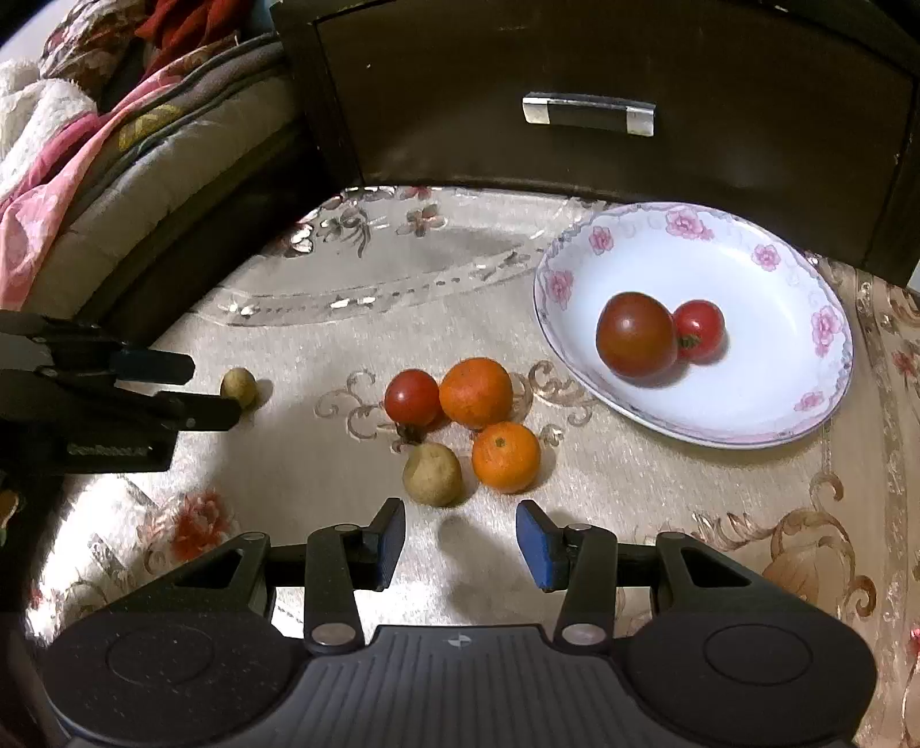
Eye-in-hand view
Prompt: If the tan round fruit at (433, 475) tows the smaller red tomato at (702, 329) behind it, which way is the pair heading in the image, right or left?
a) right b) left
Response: b

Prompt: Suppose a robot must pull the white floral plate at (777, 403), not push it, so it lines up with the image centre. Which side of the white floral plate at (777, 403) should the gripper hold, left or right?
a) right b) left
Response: b

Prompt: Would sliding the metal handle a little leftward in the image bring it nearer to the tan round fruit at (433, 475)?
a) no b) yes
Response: b

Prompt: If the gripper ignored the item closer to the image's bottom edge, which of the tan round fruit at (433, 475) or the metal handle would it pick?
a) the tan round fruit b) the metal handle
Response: b

